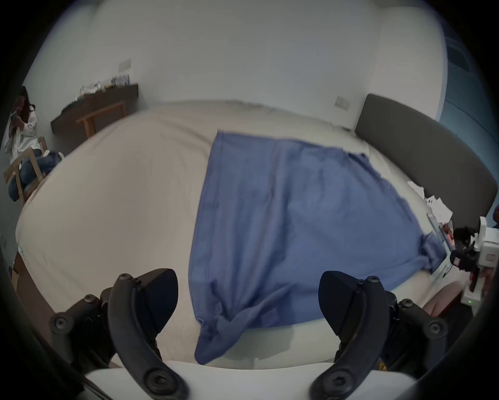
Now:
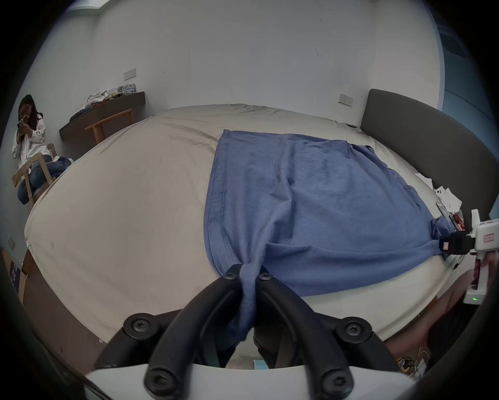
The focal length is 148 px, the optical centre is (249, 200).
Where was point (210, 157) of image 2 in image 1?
[204, 163]
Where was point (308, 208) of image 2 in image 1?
[302, 225]
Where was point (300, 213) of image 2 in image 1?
[294, 231]
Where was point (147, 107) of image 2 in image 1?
[140, 100]
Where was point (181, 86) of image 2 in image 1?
[176, 80]
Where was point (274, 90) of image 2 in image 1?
[270, 89]
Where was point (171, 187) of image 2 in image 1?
[163, 198]
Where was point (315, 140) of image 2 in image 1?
[311, 146]
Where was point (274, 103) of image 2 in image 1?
[270, 102]
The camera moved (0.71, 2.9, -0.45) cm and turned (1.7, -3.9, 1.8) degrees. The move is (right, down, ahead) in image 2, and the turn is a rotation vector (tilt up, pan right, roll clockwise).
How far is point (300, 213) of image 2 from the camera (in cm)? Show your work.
Same point in image 1: (294, 231)
Lens distortion: small
Corrected for the turn = (294, 231) rotated by (-1.7, 3.9, -1.8) degrees = (307, 235)
Disparity in y = 235 - 213 = 22 px
Pixels from centre = 235 - 200 = 35 px
Depth = (focal length * move down - pixels from centre * move ahead) / disparity = (148 * 2.9 - 35 * (-0.45)) / 22 = (429.2 - (-15.75)) / 22 = 444.95 / 22 = 20.2 cm
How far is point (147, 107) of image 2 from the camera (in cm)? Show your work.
Same point in image 1: (140, 100)
Lens distortion: too large to triangulate
Depth ~ 107.3 cm
